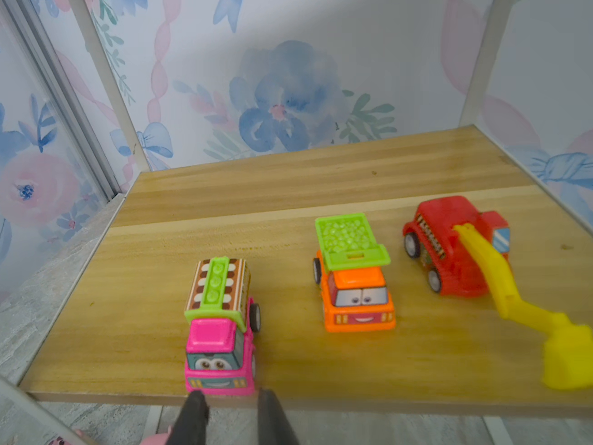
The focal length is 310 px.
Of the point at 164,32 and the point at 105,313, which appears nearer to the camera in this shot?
the point at 105,313

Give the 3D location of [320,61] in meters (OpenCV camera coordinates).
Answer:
(0.022, -0.174, 0.373)

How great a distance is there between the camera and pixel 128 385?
129mm

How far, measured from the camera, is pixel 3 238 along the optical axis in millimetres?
413

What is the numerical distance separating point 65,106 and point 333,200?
53.2cm

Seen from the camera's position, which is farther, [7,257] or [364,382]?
[7,257]

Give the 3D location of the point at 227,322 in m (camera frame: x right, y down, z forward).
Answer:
(-0.028, 0.038, 0.118)

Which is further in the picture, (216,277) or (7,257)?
(7,257)

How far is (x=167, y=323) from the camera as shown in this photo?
0.502 feet

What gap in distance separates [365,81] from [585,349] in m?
0.32

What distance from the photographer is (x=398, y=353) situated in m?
0.14

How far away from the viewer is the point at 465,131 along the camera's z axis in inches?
10.77

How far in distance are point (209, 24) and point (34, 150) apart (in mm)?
369

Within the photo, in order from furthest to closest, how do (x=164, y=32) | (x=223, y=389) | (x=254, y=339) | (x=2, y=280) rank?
(x=2, y=280), (x=164, y=32), (x=254, y=339), (x=223, y=389)

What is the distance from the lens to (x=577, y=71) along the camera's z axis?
1.101ft

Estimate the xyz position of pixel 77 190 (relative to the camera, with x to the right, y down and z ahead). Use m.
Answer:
(-0.438, -0.062, 0.536)

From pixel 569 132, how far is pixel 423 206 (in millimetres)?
286

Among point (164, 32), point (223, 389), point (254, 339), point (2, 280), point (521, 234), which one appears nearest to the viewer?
point (223, 389)

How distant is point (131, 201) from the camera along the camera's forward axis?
0.24 meters

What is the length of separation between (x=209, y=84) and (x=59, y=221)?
0.38m

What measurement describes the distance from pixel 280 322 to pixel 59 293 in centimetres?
40.5

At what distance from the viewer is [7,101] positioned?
404 mm

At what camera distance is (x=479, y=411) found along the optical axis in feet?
0.43
